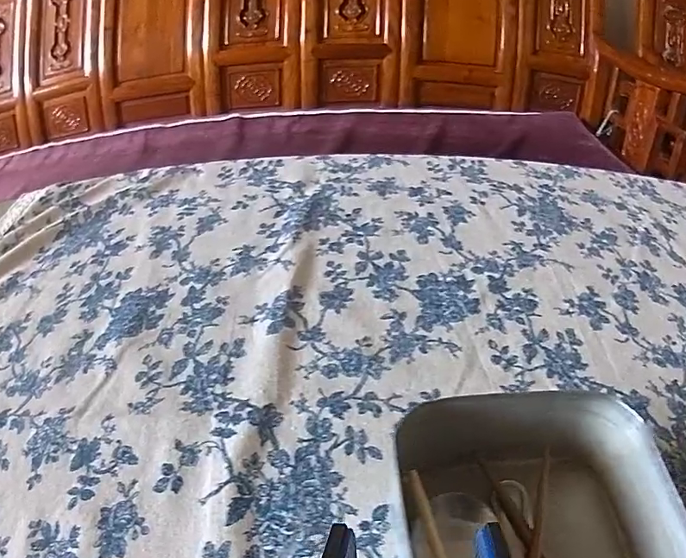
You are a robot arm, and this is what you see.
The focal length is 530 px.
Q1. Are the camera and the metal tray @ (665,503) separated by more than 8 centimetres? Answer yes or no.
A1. Yes

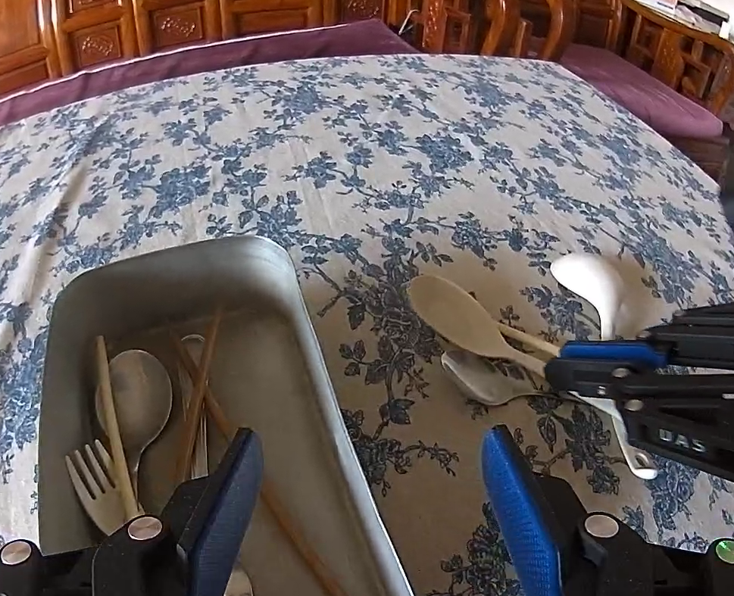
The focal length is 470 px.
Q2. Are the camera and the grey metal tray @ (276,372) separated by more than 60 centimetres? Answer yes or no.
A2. No

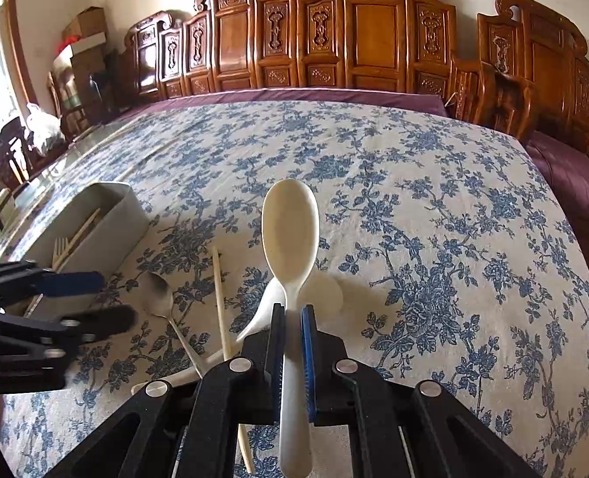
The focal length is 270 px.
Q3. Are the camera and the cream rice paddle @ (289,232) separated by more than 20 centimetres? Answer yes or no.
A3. No

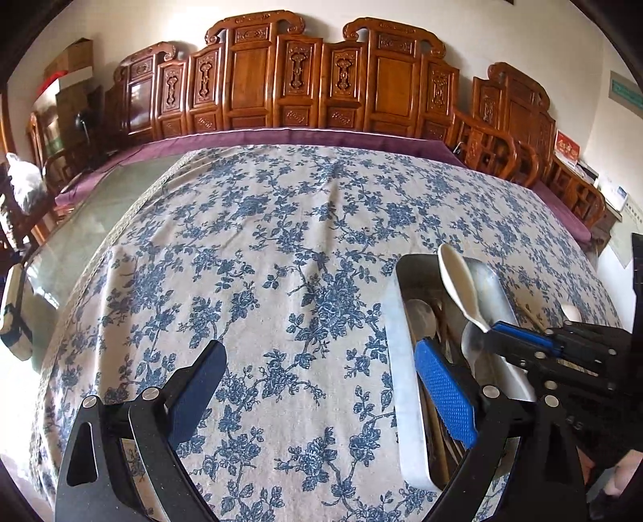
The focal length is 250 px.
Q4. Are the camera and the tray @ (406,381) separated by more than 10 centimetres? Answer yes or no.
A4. Yes

